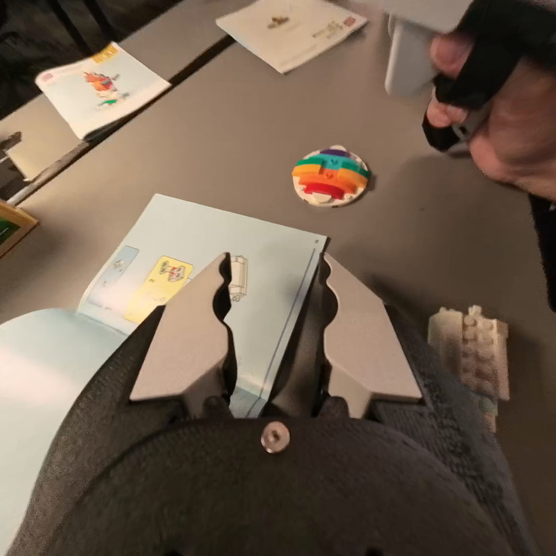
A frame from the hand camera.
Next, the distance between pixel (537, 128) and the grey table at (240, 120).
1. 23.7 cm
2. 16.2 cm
1.
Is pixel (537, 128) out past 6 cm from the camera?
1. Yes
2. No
1.
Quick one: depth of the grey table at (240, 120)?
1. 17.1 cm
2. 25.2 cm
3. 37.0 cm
2.
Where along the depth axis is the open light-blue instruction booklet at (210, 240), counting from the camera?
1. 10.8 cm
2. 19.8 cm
2.
